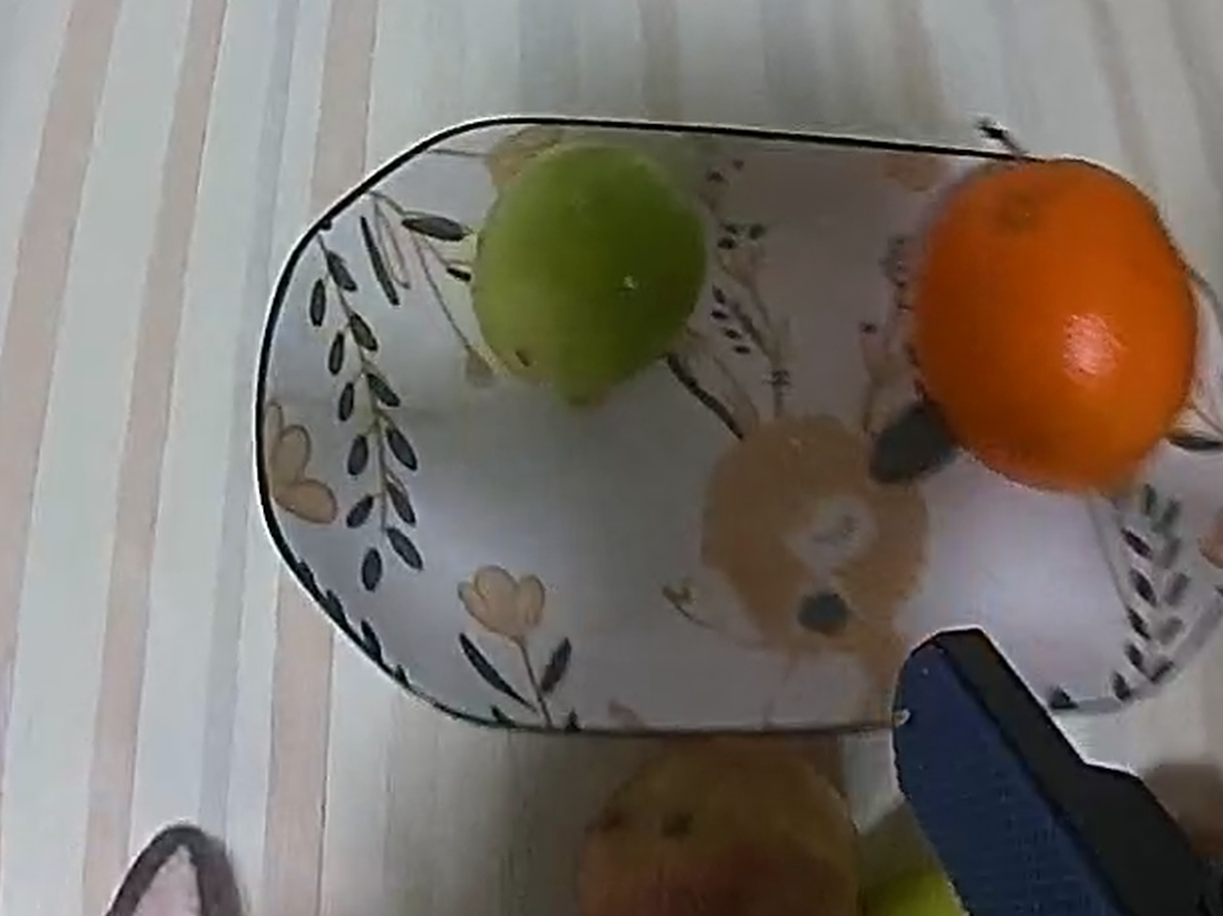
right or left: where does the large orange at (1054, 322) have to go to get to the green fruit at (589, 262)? Left
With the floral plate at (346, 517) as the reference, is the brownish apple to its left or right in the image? Right
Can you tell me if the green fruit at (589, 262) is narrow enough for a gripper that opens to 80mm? Yep
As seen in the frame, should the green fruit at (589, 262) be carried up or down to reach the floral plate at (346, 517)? Down
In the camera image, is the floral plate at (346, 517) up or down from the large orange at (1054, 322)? Down
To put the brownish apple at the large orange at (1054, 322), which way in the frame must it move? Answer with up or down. Up
